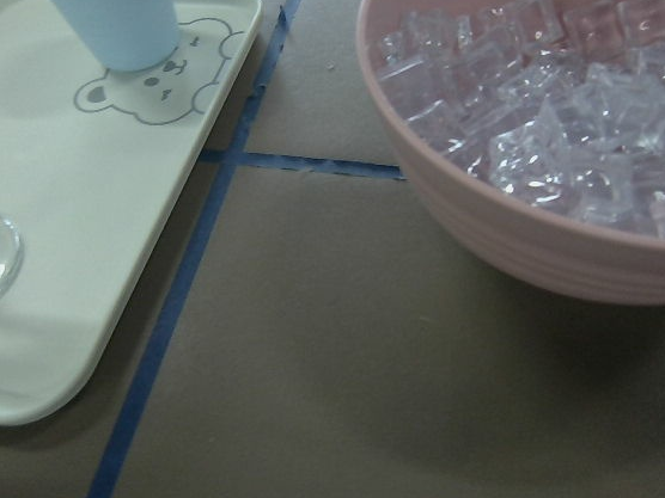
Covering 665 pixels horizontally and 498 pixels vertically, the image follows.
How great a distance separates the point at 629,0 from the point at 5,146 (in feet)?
1.139

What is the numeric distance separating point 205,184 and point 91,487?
155 millimetres

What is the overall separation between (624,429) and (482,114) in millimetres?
136

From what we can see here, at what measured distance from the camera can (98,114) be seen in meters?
0.341

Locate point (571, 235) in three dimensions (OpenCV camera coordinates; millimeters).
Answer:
(63, -3, 146)

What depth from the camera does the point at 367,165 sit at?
11.69 inches

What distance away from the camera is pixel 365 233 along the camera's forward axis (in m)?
0.273

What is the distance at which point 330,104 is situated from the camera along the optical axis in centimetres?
32.6

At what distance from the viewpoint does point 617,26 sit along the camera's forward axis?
0.839 feet

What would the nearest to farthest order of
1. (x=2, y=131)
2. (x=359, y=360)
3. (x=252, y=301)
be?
(x=359, y=360), (x=252, y=301), (x=2, y=131)

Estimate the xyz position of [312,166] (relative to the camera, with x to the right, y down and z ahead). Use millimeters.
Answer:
(-11, -44, 301)

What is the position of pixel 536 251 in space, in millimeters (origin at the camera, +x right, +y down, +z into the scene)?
(60, 1, 161)

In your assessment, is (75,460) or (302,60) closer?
(75,460)

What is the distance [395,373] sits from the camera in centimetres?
23.2

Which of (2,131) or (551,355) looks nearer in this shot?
(551,355)

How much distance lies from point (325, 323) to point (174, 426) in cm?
7.6

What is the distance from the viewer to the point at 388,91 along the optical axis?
214 mm

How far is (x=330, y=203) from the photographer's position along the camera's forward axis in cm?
28.5

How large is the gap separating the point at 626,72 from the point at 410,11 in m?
0.097

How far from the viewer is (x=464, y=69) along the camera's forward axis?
0.778 feet

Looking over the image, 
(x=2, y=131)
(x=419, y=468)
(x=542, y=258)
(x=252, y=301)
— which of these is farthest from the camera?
(x=2, y=131)

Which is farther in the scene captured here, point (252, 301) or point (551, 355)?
point (252, 301)

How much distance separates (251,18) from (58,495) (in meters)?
0.300
